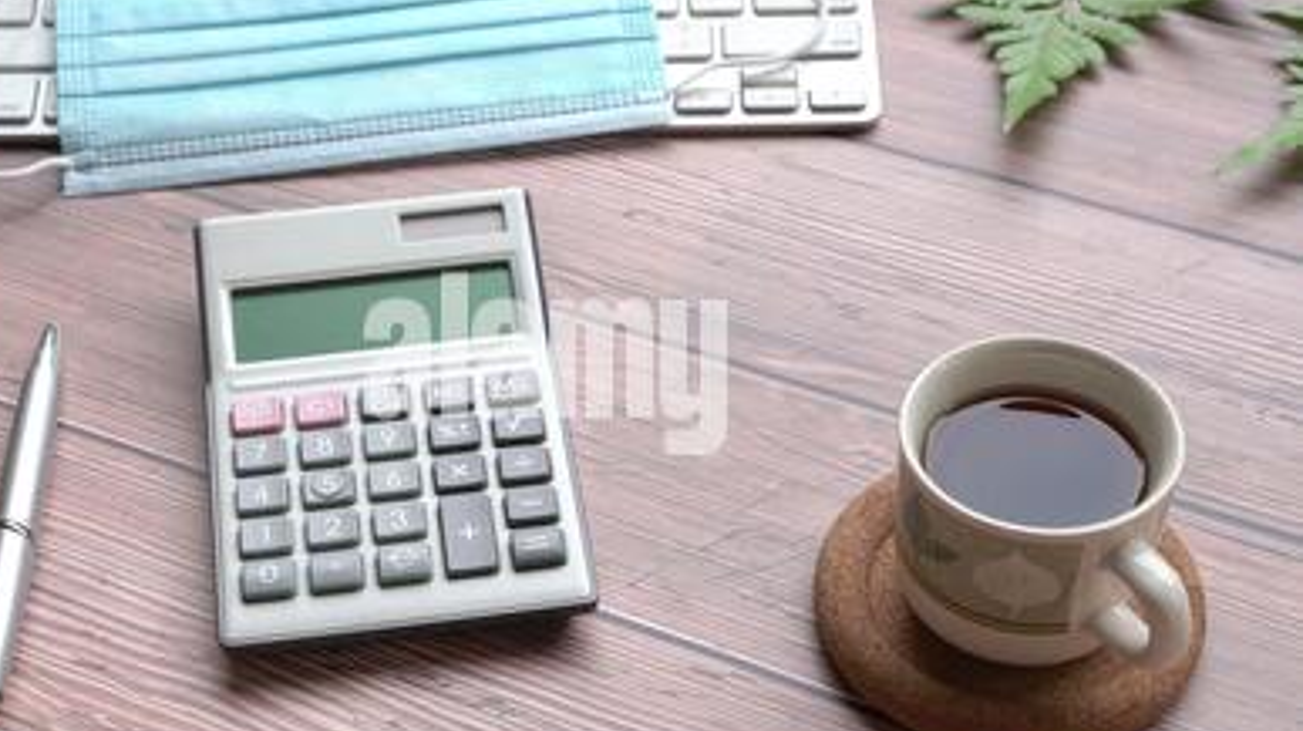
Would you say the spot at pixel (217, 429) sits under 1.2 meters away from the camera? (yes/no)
Yes.
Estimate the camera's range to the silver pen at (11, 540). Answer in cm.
79.6
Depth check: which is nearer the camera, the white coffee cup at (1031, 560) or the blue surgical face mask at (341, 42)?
white coffee cup
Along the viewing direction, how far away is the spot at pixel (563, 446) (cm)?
80.9
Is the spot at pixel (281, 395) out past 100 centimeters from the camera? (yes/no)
No.
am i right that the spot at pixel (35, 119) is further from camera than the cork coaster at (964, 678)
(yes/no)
Yes.
